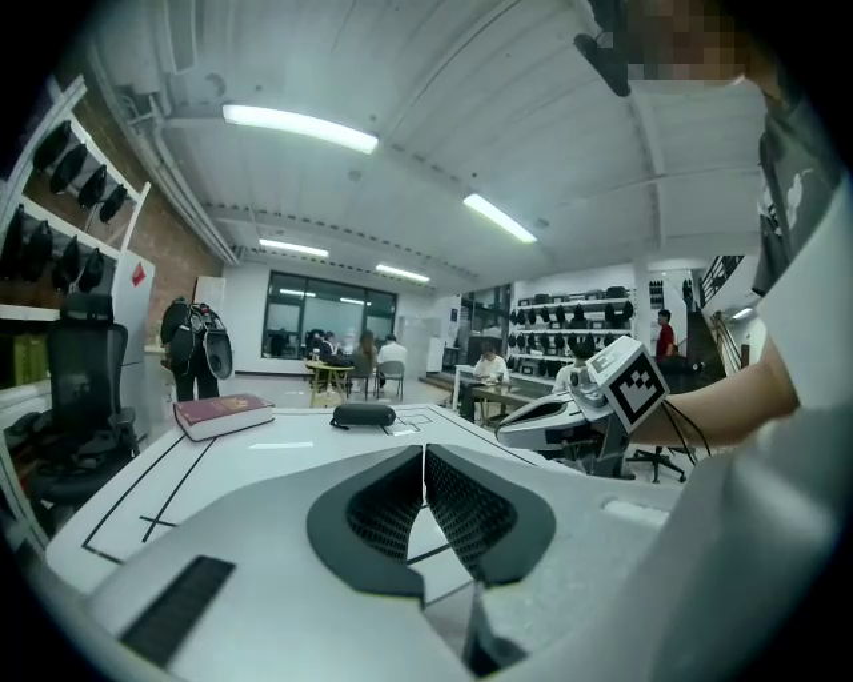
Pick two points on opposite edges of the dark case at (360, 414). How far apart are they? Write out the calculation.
Actual size ≈ 16.9 cm
Edges: (332, 414), (395, 414)
Apparent size = 395 − 332 = 63 px
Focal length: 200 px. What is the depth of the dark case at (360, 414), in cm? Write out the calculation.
Depth = focal length × actual size / apparent size = 200 × 16.9 / 63 = 53.7 cm
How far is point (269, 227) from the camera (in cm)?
252.5
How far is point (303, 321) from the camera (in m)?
4.68
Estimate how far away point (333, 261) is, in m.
4.58
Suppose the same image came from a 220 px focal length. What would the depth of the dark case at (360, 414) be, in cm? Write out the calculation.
Depth = focal length × actual size / apparent size = 220 × 16.9 / 63 = 59.0 cm
